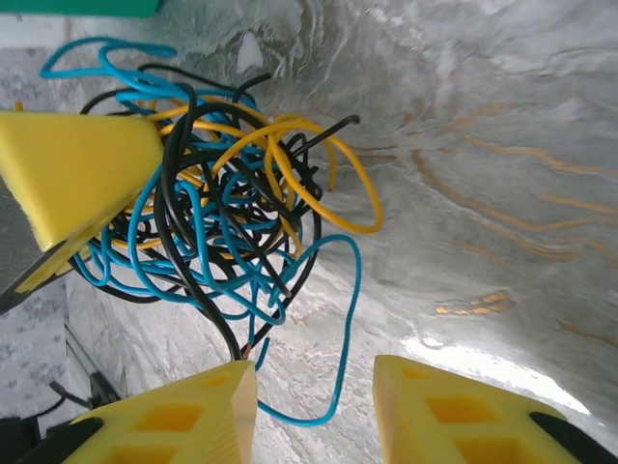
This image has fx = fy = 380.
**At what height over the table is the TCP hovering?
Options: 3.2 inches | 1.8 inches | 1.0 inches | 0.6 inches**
1.8 inches

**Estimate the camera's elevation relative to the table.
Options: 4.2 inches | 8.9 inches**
4.2 inches

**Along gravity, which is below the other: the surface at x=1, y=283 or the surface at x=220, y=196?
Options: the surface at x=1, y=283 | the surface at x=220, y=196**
the surface at x=220, y=196

